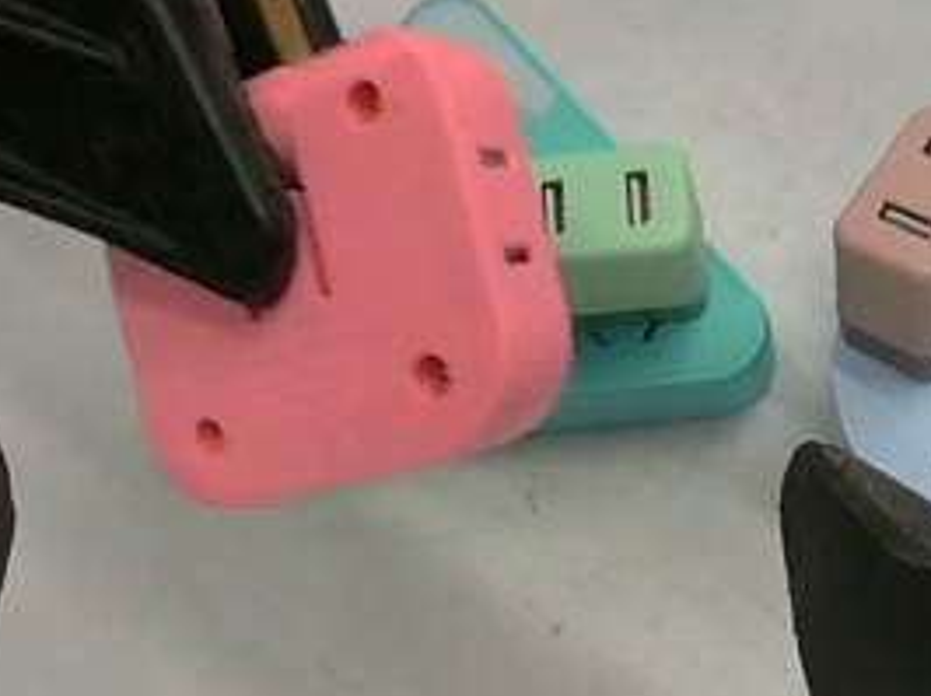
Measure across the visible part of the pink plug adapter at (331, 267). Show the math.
Actual size ≈ 5.5 cm
Opposite edges: (281, 66), (383, 474)
Size in pixels = √((383 - 281)² + (474 - 66)²) = 421 px
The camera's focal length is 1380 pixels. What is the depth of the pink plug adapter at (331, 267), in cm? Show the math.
Depth = focal length × actual size / size in pixels = 1380 × 5.5 / 421 = 18.0 cm
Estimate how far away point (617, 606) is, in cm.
32.6
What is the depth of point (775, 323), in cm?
35.3
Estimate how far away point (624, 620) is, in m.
0.324
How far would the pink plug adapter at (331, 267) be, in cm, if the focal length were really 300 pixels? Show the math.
Depth = focal length × actual size / size in pixels = 300 × 5.5 / 421 = 3.9 cm
